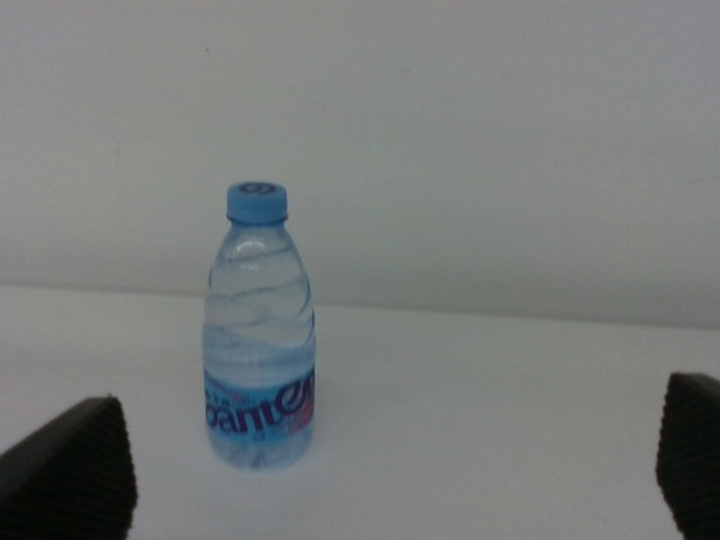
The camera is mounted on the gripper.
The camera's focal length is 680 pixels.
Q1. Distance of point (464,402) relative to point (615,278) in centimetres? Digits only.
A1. 24.5

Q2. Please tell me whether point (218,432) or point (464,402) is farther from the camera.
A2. point (464,402)

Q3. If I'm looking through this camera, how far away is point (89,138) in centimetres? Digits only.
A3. 60.5

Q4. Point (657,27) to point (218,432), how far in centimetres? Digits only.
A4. 45.7

